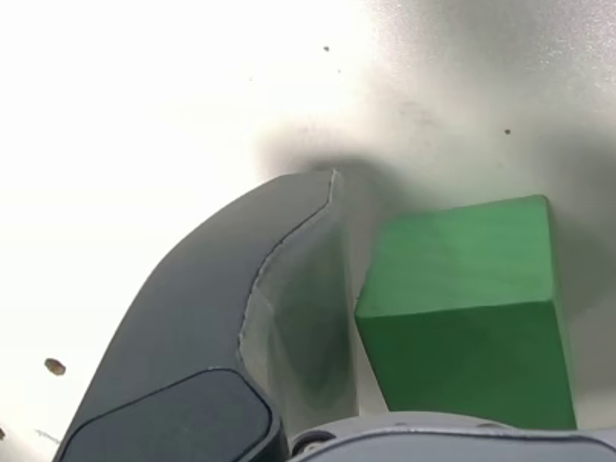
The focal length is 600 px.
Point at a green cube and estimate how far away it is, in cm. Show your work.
Pixel: (463, 318)
Edge pixels: (361, 336), (560, 311)
Apparent size = √((560 - 361)² + (336 - 311)²) = 201 px
Physical size ≈ 3.9 cm
Depth = focal length · physical size / apparent size = 600 · 3.9 / 201 = 11.6 cm
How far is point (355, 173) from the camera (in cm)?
14.9
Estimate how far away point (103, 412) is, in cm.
7.2
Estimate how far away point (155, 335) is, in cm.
8.2
